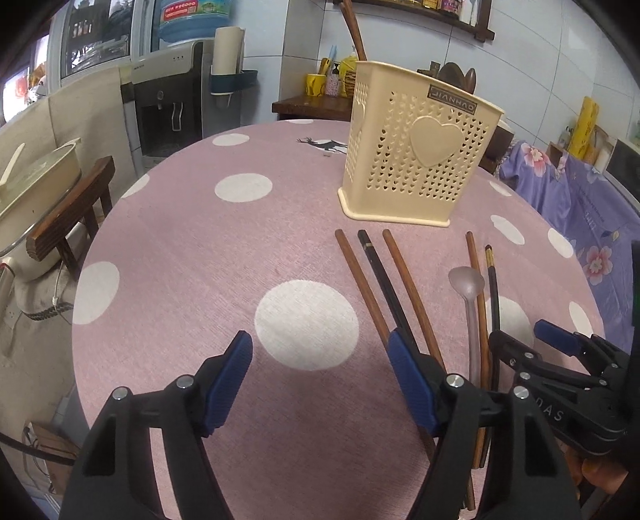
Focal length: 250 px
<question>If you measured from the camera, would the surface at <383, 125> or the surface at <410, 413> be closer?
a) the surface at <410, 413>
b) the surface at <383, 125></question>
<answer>a</answer>
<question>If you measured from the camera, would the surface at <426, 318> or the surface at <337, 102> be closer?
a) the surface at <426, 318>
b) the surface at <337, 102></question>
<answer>a</answer>
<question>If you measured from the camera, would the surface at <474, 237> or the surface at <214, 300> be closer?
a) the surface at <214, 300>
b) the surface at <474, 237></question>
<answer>a</answer>
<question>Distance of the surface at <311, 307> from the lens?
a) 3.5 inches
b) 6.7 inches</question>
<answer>b</answer>
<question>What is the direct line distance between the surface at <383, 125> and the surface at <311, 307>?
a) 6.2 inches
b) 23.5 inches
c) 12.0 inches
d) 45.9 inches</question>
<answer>a</answer>
